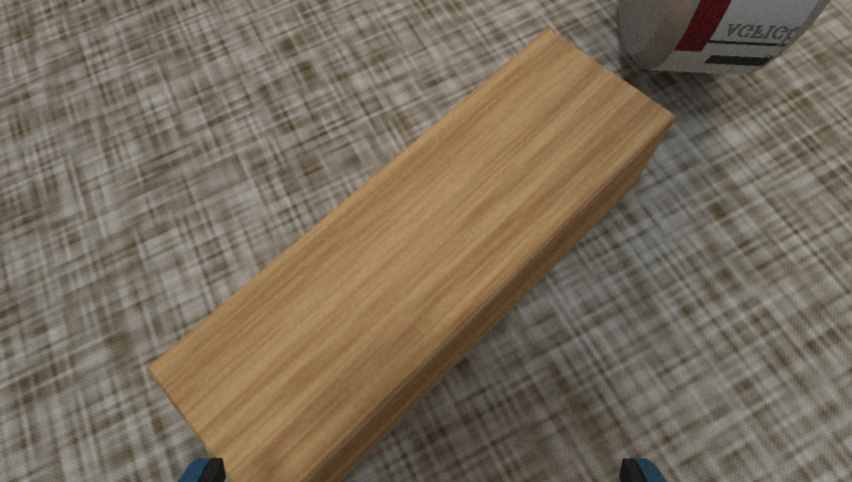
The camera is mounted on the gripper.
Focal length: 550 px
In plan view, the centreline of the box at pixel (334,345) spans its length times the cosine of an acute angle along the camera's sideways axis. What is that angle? ~44°
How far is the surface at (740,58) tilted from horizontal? ~72°
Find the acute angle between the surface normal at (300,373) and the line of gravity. ~0°
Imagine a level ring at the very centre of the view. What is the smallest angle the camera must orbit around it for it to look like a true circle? ~23°
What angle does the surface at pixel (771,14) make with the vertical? ~3°
